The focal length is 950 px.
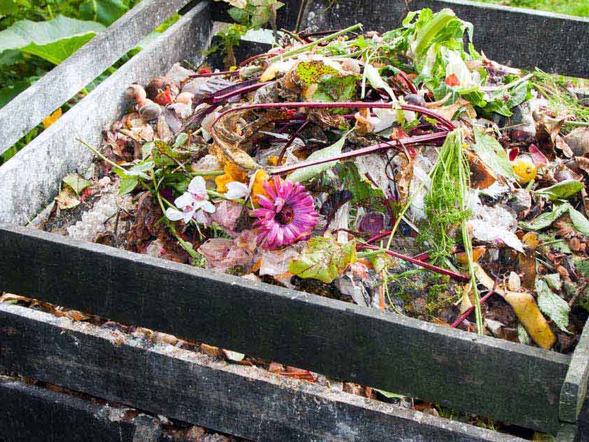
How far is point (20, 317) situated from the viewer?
82.5 inches

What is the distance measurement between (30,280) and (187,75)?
1.22 meters

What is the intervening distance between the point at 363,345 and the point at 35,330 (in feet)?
2.59

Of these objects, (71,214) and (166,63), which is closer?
(71,214)

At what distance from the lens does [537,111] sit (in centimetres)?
270

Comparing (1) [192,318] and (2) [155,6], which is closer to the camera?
(1) [192,318]

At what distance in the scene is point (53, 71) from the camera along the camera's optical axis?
257 cm

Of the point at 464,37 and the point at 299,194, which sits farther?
the point at 464,37

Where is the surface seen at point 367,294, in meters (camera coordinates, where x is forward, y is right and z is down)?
(2.11, 0.16, 0.16)

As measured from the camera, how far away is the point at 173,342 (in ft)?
7.04

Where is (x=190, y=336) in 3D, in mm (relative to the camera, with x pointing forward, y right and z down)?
(1906, -209, 233)

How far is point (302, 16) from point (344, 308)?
68.6 inches

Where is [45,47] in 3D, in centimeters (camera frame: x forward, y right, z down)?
(343, -89, -62)

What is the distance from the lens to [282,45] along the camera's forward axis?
3051 millimetres

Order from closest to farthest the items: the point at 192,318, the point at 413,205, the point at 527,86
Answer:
1. the point at 192,318
2. the point at 413,205
3. the point at 527,86

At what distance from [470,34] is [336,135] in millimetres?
632

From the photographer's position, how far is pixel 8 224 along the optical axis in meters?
2.03

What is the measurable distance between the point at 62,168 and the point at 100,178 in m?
0.11

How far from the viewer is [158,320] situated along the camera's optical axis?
1.91 metres

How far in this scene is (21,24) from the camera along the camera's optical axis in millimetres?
3614

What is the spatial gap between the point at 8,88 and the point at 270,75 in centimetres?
180

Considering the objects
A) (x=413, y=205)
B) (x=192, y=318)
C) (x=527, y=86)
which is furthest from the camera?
(x=527, y=86)

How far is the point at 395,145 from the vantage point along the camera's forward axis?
7.25ft
